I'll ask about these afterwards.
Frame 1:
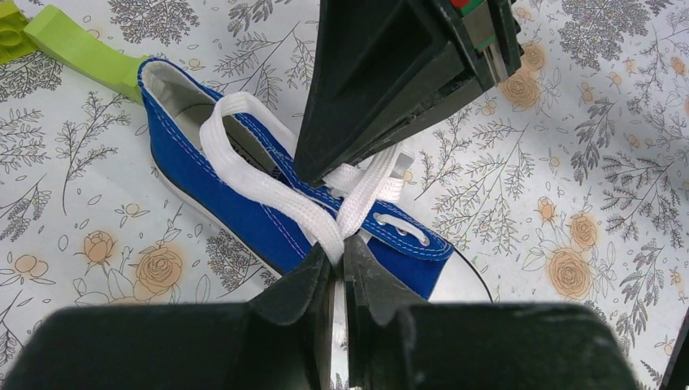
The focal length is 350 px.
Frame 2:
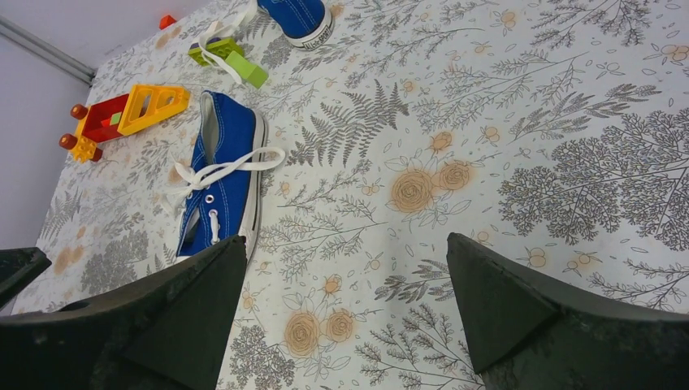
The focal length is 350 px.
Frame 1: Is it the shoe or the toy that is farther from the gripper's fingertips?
toy
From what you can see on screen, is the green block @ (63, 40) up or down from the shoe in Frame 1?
up
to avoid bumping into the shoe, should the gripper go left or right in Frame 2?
right
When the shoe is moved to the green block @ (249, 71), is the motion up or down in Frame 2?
up
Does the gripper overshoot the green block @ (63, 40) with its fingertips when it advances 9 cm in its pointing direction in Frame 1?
Nope
